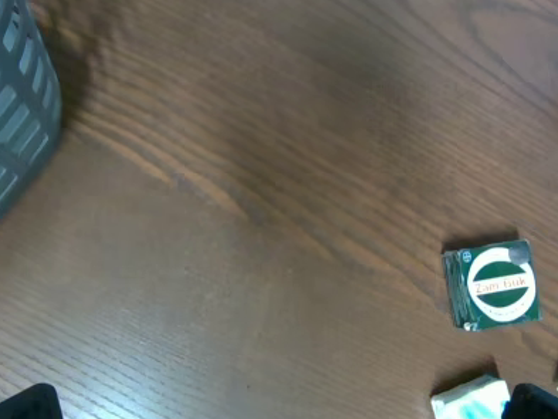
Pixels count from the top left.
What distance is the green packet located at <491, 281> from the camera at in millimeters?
The camera is 344 mm from the green packet located at <491, 281>.
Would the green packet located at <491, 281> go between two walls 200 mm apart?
Yes.
